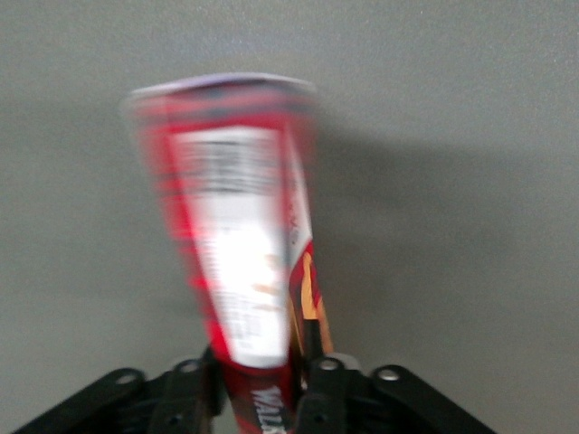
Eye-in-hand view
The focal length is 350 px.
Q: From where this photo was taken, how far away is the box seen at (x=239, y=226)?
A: approx. 11.2 centimeters
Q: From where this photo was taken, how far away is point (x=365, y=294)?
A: approx. 23.0 centimeters
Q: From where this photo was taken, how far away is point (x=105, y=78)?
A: approx. 18.1 centimeters
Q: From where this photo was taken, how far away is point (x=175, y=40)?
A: approx. 17.4 centimeters
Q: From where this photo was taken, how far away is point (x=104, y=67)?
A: approx. 17.9 centimeters
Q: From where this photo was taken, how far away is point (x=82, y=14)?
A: approx. 17.0 centimeters
